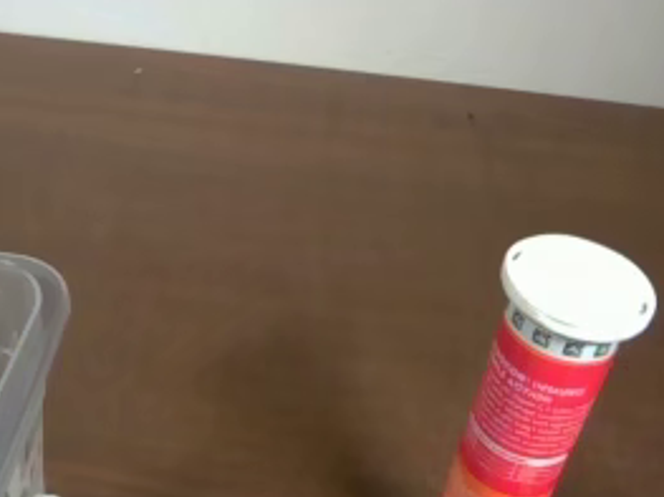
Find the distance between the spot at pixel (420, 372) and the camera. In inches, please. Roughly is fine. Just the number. 14
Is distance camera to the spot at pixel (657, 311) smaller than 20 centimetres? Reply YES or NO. NO.
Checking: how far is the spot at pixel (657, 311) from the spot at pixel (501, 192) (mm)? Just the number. 118
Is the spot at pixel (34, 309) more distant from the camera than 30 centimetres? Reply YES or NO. NO.
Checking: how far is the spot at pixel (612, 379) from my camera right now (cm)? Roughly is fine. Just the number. 38
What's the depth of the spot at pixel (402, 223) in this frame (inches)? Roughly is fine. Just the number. 18
